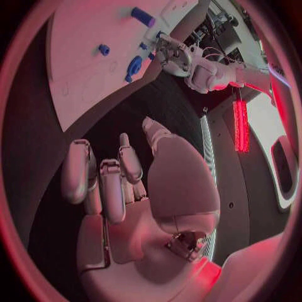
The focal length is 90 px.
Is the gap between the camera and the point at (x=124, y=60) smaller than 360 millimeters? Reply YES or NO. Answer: YES
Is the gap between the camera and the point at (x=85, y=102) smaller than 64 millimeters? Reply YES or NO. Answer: NO
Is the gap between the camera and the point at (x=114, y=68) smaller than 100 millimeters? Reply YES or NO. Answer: NO
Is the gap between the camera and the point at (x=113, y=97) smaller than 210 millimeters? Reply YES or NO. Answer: NO
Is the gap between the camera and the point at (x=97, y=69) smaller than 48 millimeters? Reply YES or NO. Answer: NO
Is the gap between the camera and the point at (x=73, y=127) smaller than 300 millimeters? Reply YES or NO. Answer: YES
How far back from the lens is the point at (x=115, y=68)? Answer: 164 millimeters
